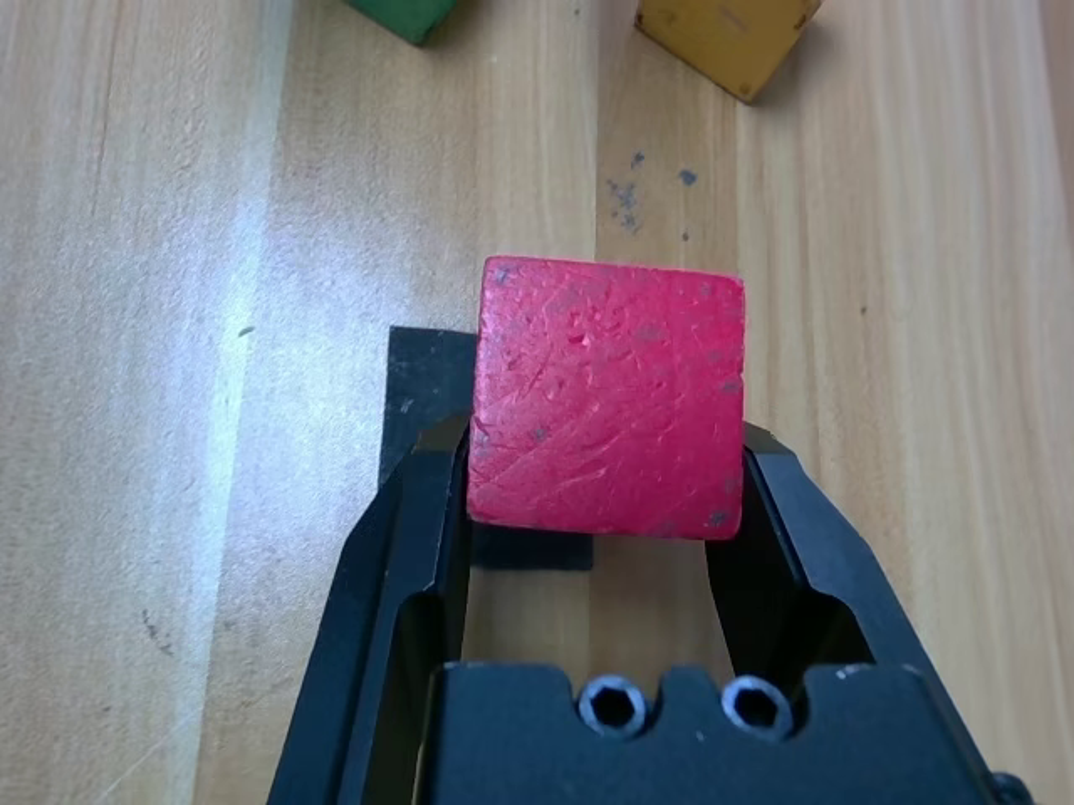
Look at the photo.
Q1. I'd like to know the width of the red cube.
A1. 1.6 inches

